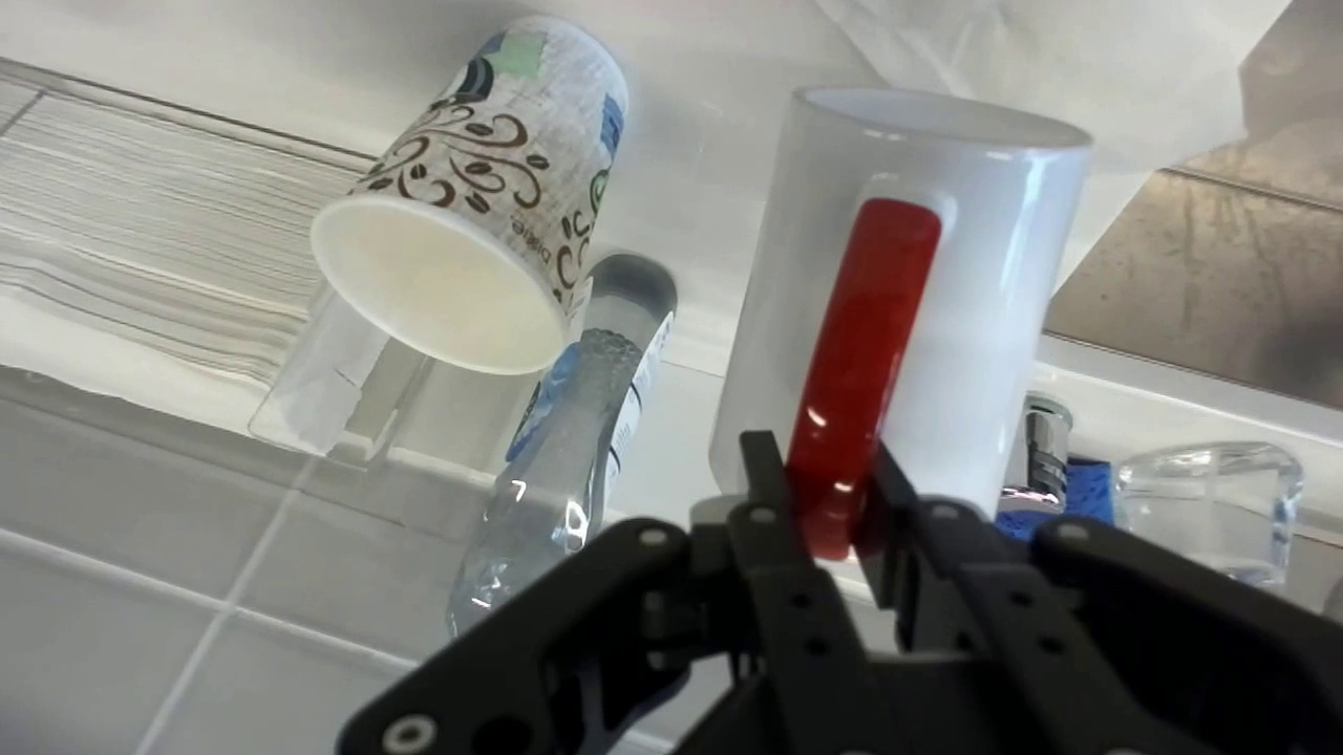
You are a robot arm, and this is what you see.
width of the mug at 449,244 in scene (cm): 7.4
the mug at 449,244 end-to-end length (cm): 12.9
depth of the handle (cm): 14.1
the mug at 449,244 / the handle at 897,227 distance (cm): 14.1
